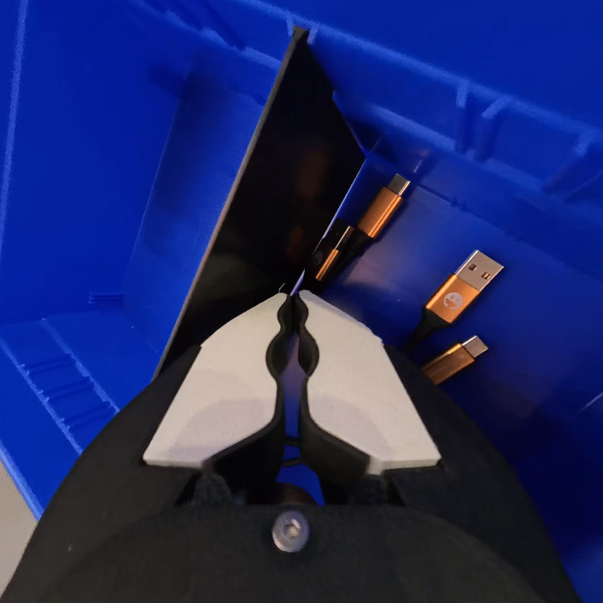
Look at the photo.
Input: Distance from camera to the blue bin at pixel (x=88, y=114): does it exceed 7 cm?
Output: Yes
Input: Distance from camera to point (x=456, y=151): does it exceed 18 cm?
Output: No
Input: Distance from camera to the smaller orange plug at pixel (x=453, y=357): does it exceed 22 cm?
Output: No
